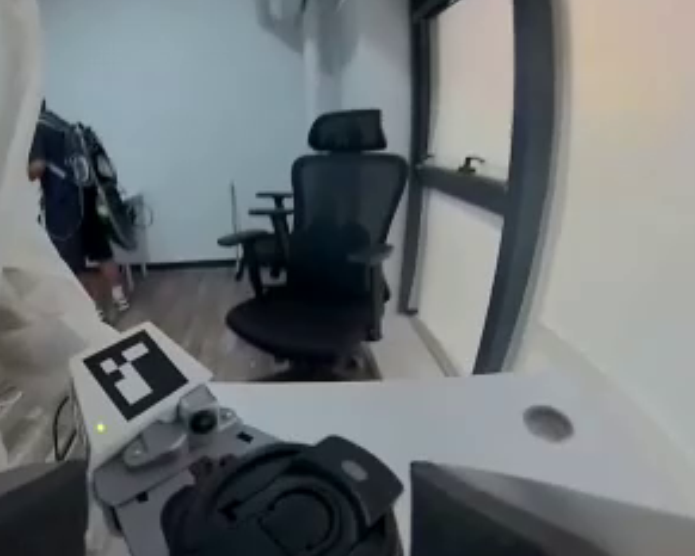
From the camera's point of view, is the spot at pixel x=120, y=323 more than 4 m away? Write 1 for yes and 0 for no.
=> 0
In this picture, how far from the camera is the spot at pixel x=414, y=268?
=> About 2.13 m.
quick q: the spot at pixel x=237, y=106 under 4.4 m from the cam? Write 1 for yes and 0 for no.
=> 1
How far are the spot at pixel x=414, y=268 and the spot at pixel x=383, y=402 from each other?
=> About 1.72 m.
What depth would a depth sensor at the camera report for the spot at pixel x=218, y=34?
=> Depth: 2.14 m.
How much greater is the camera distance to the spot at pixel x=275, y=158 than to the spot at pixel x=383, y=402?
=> by 2.14 m
